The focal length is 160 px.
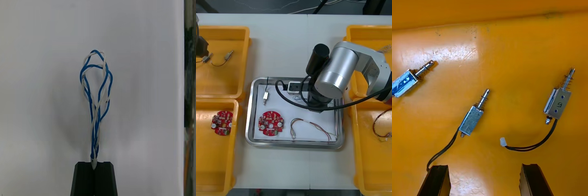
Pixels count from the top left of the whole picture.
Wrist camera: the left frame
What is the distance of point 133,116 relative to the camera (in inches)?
4.42

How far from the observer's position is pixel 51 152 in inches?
4.78

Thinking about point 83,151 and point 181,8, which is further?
point 83,151

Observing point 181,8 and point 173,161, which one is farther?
point 173,161

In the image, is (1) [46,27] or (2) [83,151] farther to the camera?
(2) [83,151]

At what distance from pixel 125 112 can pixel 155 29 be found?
0.185ft

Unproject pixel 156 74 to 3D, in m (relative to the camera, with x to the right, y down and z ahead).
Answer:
(0.037, -0.015, 0.103)

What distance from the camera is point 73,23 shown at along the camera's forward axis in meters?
0.094

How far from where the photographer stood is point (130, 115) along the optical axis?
0.112m

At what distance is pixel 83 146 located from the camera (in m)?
0.119

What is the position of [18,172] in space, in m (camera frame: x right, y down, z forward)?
(-0.062, 0.058, 0.127)

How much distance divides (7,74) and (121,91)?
0.250ft

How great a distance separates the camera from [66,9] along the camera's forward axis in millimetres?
92

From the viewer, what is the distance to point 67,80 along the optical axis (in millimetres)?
105

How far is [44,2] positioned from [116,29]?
0.150ft

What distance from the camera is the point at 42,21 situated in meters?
0.094

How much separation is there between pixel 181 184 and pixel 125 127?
0.065m
